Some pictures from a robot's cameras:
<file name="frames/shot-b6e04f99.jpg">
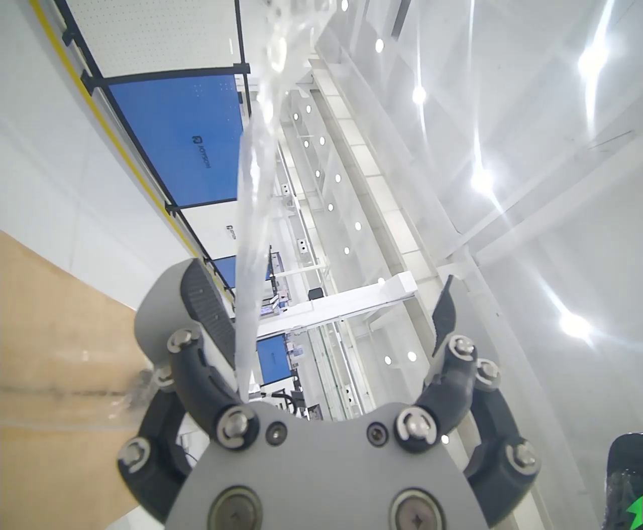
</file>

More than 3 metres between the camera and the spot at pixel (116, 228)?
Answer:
No.
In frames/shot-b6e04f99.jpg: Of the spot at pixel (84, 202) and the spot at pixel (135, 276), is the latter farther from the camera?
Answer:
Yes.
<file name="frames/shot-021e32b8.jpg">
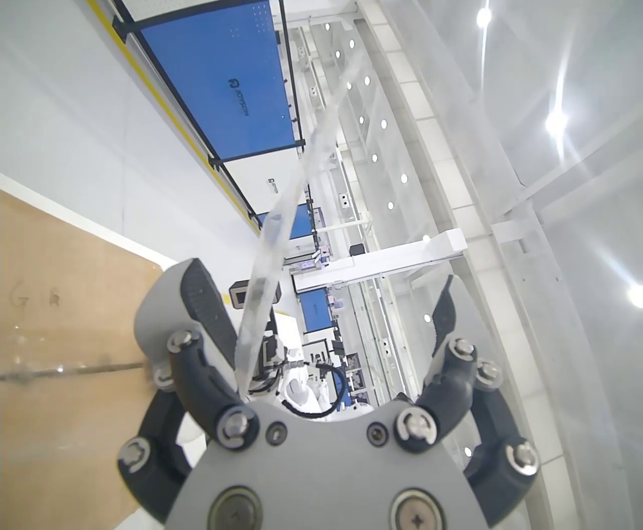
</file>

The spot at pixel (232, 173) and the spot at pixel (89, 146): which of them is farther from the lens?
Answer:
spot at pixel (232, 173)
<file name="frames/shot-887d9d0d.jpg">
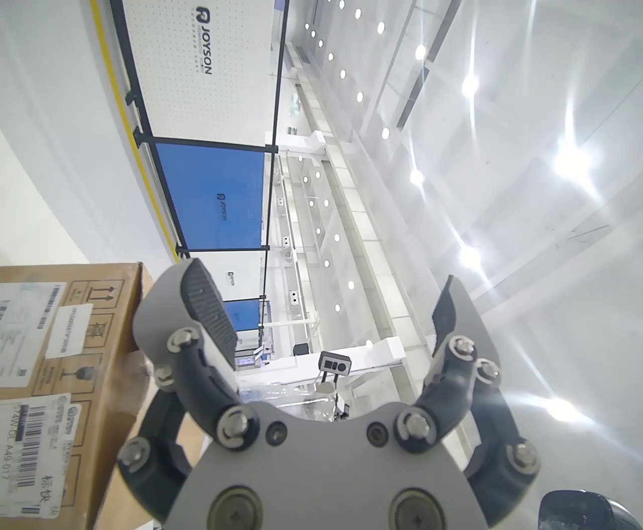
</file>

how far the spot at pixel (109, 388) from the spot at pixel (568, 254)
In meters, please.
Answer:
5.62
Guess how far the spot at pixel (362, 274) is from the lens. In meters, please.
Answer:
9.36
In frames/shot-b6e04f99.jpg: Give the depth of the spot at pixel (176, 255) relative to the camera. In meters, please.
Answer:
2.82
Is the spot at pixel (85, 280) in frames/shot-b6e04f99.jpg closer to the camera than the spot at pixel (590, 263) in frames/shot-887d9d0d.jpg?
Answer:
Yes.
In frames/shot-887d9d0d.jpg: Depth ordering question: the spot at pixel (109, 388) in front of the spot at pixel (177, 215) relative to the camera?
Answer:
Yes.
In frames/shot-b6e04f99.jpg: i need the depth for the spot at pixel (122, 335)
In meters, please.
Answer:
0.30
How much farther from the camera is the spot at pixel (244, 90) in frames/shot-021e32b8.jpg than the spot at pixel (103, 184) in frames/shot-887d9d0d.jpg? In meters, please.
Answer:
0.66
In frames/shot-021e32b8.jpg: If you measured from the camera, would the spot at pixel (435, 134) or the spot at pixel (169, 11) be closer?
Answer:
spot at pixel (169, 11)
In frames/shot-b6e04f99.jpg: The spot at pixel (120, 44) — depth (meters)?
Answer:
1.46
